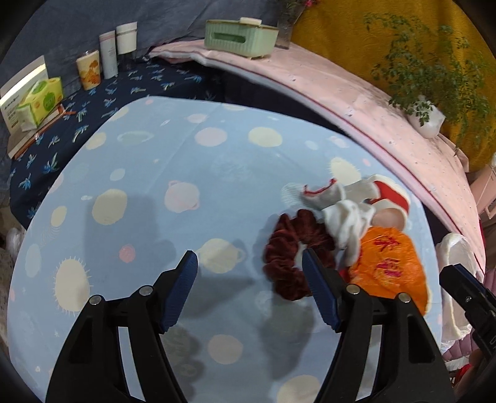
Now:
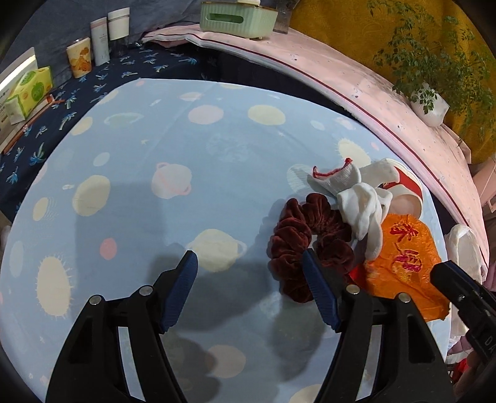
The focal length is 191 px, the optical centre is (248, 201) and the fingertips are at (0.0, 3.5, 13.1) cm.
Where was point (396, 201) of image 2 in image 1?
[382, 215]
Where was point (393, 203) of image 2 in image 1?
[379, 217]
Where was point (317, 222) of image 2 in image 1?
[305, 234]
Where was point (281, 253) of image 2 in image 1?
[273, 258]
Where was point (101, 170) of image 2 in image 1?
[117, 184]
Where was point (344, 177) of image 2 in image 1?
[330, 195]
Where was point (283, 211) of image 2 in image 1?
[277, 224]
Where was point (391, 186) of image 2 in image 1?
[376, 200]
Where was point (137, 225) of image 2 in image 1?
[152, 235]
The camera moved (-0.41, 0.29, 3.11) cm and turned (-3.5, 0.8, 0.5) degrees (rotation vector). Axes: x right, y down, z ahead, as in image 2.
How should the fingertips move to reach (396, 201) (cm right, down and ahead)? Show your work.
Same point in image 1: (382, 215)
Lens distortion: too large to triangulate
Estimated depth: about 17.0 cm
Right of the camera: about 16.9 cm
Down from the camera: about 0.1 cm
From the fingertips = (right, down, depth) - fingertips = (16.9, 0.1, 17.0) - (0.0, 3.5, 13.1) = (16.9, -3.4, 3.9) cm
Between the fingers? no
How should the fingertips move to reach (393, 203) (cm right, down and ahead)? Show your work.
Same point in image 1: (379, 217)
Lens distortion: too large to triangulate
Estimated depth: about 17.4 cm
Right of the camera: about 16.8 cm
Down from the camera: about 0.3 cm
From the fingertips = (right, down, depth) - fingertips = (16.8, 0.3, 17.4) - (0.0, 3.5, 13.1) = (16.8, -3.2, 4.3) cm
Between the fingers? no
